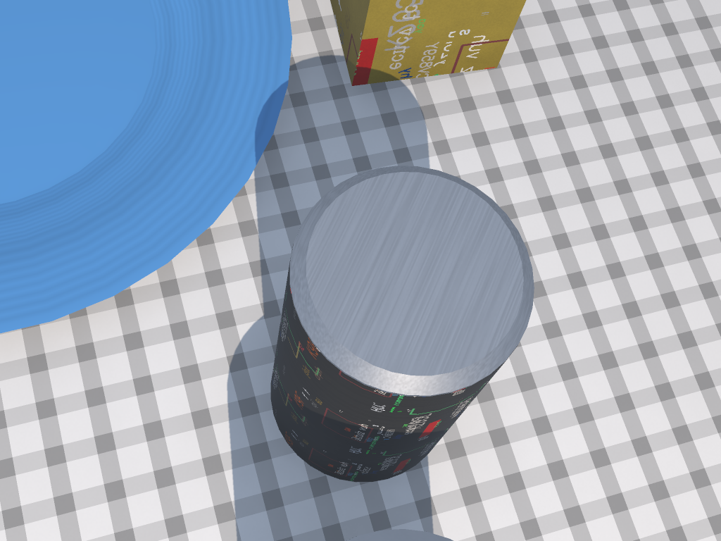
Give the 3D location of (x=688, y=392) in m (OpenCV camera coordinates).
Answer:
(0.127, 0.047, 0.402)

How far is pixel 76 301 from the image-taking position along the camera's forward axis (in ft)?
1.214

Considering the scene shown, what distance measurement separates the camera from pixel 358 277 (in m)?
0.271

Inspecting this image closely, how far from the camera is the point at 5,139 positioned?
1.321ft

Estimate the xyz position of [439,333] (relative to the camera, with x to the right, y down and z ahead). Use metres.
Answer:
(0.020, 0.016, 0.267)

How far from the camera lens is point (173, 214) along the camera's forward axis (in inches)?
15.32

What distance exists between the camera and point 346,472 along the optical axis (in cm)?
35.6

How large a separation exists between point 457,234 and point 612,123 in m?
0.193

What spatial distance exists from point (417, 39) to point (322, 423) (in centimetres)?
17.3

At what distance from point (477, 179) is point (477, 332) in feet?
0.549

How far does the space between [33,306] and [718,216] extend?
27.5 cm

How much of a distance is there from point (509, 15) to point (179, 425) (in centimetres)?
20.3

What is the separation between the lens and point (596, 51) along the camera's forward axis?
458mm

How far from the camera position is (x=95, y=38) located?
1.394 feet

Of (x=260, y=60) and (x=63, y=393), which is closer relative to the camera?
(x=63, y=393)

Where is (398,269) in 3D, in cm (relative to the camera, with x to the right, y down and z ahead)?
(1.0, 0.0, 27.3)

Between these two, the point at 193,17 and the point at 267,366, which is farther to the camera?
the point at 193,17

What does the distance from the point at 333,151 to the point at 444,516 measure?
0.151 meters

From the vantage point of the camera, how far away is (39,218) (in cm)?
38.8

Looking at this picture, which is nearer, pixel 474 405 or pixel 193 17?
pixel 474 405

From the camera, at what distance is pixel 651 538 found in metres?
0.378
